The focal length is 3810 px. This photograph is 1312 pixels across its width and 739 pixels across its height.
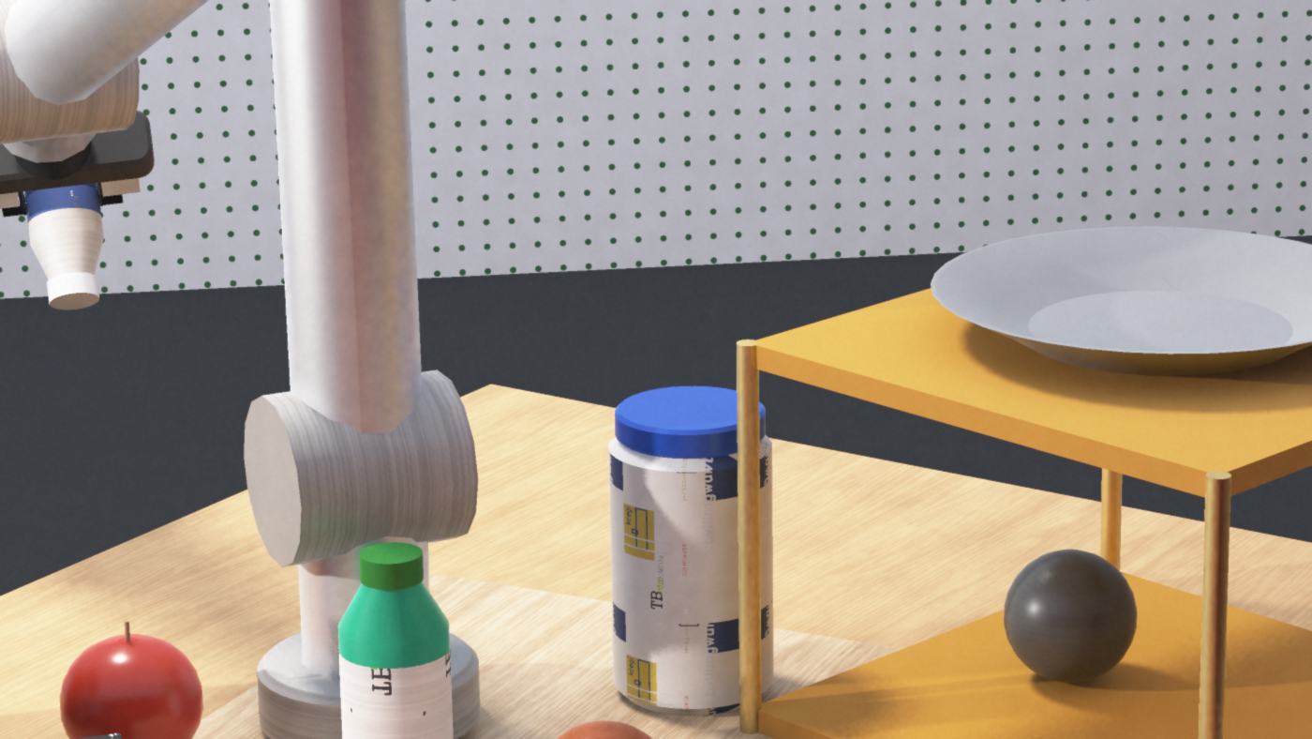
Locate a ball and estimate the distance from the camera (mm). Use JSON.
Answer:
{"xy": [1070, 615], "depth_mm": 1876}

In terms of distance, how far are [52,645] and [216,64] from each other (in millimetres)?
3216

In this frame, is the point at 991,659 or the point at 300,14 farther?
the point at 991,659

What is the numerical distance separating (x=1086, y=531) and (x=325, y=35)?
2.000ft

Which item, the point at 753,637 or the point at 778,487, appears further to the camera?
the point at 778,487

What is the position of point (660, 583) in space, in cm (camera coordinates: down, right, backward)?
(10.6, 0.2, -188.7)

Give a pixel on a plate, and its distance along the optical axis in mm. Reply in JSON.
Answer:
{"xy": [1140, 297], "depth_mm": 1882}

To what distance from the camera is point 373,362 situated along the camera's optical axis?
182.3cm

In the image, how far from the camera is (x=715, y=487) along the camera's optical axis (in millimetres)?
1871

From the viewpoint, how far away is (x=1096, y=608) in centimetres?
187.8

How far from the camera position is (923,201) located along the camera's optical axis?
535.5 centimetres

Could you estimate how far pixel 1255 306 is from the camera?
186.5 centimetres

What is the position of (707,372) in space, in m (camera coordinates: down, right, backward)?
(0.004, 0.065, -4.856)

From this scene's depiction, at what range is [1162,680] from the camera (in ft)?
6.282

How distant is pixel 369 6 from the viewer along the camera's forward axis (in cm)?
177.8

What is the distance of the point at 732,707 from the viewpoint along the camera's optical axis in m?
1.912

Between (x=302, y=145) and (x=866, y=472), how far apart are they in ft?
1.908

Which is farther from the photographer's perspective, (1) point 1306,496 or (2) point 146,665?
(1) point 1306,496

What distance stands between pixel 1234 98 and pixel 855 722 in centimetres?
361.5
